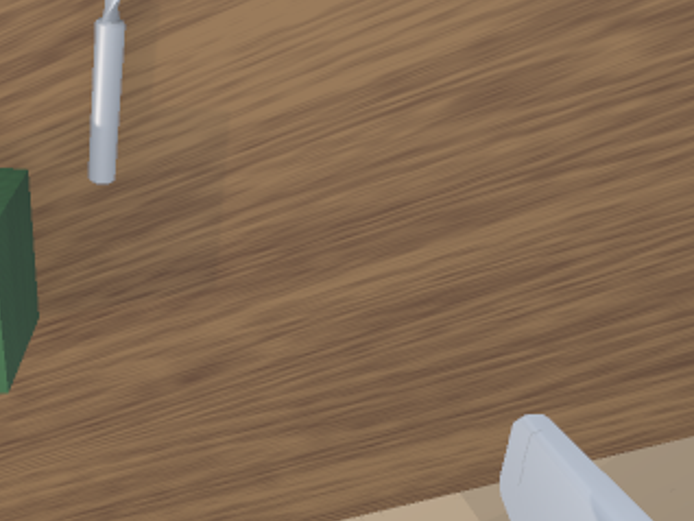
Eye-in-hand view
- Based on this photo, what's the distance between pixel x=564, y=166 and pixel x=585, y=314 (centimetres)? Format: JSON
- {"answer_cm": 4.5}
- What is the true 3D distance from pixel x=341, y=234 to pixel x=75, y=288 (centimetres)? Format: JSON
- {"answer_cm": 7.1}
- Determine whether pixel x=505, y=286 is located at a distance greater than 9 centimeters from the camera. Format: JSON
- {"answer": true}
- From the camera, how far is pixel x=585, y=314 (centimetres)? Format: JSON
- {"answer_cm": 20.8}
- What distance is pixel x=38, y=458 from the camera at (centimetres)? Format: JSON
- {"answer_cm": 21.2}
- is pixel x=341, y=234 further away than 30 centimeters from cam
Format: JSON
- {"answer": false}
